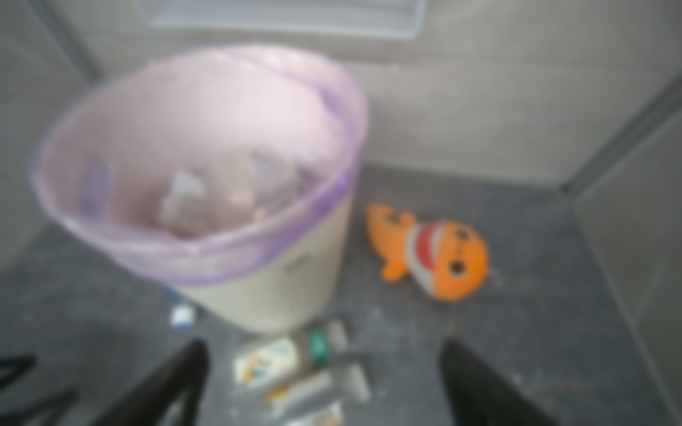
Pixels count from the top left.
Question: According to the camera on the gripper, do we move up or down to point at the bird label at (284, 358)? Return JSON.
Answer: {"value": "down"}

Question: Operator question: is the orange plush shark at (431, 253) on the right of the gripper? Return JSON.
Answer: {"value": true}

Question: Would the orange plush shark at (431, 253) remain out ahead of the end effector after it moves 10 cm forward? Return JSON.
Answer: {"value": true}

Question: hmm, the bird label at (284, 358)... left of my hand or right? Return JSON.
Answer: {"value": "left"}

